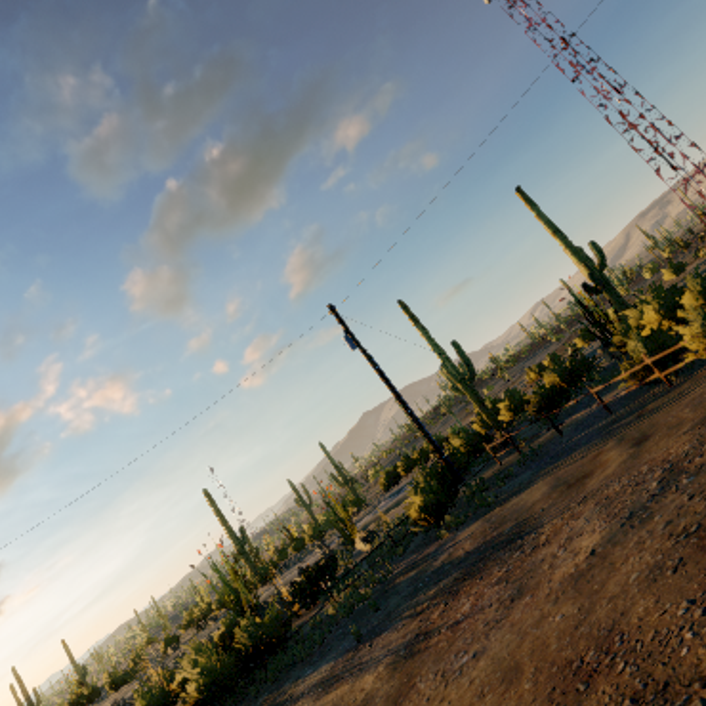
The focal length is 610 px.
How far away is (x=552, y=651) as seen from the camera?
715 centimetres

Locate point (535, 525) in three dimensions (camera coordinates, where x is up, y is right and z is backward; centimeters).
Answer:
(-344, 379, -1311)

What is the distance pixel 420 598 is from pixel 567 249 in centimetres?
1976

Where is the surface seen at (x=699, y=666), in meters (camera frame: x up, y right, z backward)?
(-2.39, 2.71, -5.07)

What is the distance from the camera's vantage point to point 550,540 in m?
11.3

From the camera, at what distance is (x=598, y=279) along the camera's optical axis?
27663mm

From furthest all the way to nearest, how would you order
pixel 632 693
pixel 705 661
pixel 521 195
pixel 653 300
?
pixel 521 195 → pixel 653 300 → pixel 632 693 → pixel 705 661

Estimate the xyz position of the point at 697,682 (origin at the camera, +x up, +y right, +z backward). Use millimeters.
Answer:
(-2442, 2630, -4959)

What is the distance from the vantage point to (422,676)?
9732 millimetres

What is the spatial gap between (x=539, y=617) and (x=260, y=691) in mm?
11860

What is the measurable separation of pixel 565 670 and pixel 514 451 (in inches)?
752

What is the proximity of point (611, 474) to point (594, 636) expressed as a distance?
6254 millimetres

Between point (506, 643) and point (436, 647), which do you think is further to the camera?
point (436, 647)

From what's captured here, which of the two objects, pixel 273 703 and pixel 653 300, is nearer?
pixel 273 703

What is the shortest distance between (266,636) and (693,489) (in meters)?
14.5

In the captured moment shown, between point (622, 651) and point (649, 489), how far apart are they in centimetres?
428

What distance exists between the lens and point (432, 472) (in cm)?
2407

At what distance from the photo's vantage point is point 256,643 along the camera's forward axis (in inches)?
756

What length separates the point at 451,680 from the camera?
8659 mm

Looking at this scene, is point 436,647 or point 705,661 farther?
point 436,647

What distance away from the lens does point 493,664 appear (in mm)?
8052

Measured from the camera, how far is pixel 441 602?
507 inches

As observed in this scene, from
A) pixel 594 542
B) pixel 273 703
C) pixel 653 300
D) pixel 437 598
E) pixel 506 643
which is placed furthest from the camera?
pixel 653 300
